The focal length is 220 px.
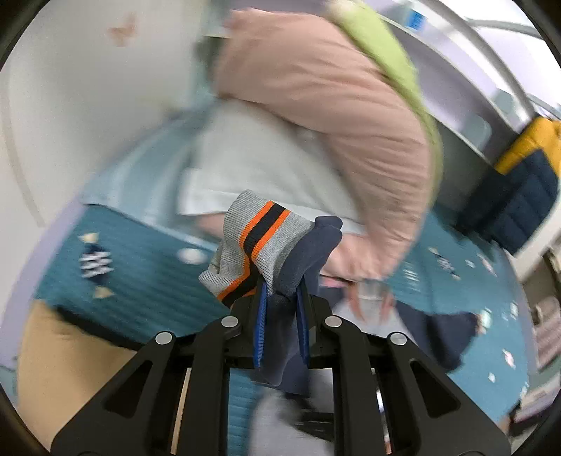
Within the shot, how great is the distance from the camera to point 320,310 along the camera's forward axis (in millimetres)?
88

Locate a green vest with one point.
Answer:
[389, 46]

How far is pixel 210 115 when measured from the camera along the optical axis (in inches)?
14.49

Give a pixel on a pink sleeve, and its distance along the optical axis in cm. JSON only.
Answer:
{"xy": [351, 116], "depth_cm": 28.6}

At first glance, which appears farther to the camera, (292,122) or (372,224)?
(372,224)

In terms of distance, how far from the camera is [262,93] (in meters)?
0.302

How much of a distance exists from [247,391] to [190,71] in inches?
40.23

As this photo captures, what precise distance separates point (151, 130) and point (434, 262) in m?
1.064

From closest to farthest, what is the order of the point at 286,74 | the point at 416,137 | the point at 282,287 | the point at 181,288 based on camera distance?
the point at 282,287, the point at 286,74, the point at 416,137, the point at 181,288

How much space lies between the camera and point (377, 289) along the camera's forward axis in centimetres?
48.4

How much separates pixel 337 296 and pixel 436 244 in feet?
1.921

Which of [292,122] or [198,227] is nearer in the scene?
[292,122]

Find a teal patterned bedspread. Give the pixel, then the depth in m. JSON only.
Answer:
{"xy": [140, 274], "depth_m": 0.356}

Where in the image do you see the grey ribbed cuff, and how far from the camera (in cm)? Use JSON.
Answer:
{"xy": [258, 242], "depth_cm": 12.1}

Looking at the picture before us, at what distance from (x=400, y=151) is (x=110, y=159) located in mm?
663

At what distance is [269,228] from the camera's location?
0.413 ft

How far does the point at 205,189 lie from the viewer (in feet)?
1.114

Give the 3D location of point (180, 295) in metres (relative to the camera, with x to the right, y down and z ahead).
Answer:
(-0.189, 0.128, 0.360)

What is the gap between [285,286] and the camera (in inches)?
4.34

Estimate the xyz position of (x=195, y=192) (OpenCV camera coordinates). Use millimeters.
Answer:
(-142, -57, 335)

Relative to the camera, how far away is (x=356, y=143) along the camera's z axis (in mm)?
309
